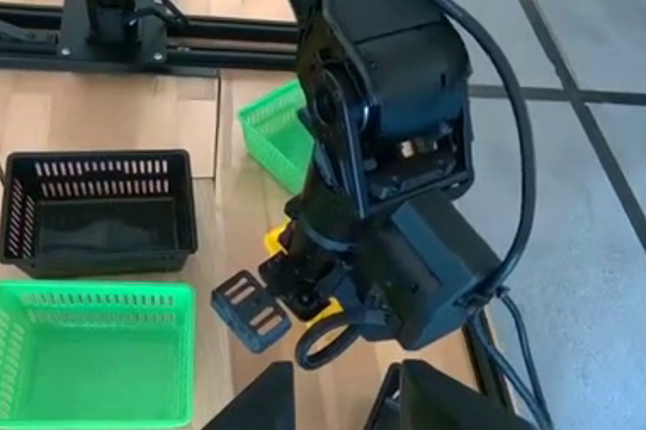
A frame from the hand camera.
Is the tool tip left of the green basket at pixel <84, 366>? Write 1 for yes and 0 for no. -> 0
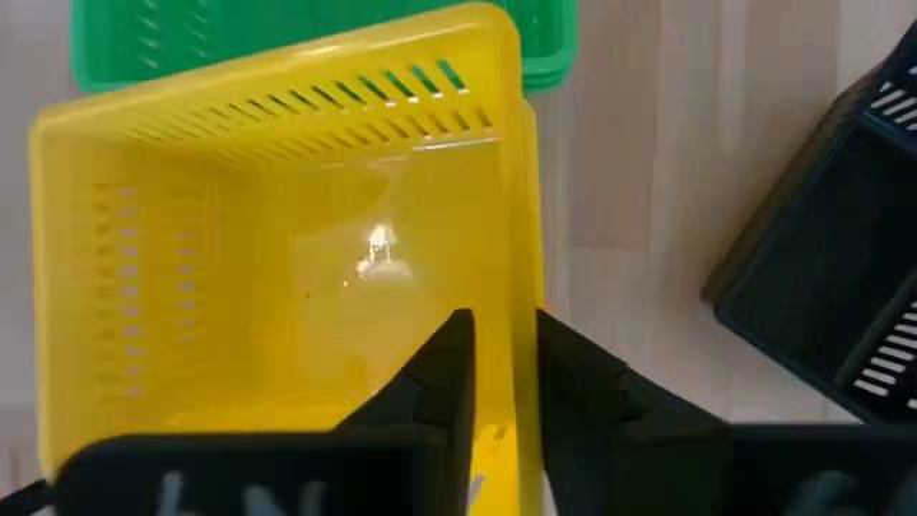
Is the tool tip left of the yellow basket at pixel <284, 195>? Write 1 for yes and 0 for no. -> 0
